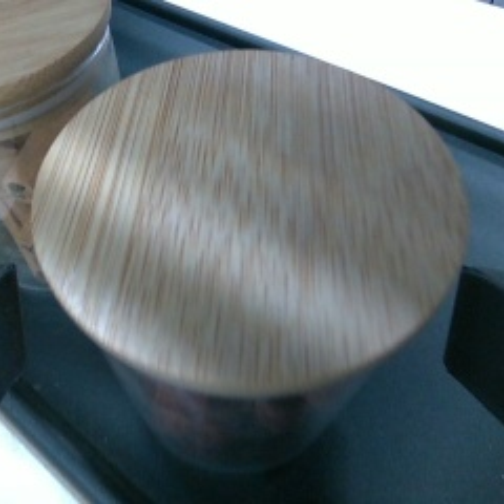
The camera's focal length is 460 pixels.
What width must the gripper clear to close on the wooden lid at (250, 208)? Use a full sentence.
The real width of the wooden lid at (250, 208) is roughly 2.6 in.
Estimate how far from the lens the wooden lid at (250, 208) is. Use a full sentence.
Measured from the camera, the wooden lid at (250, 208) is 2.8 in away.
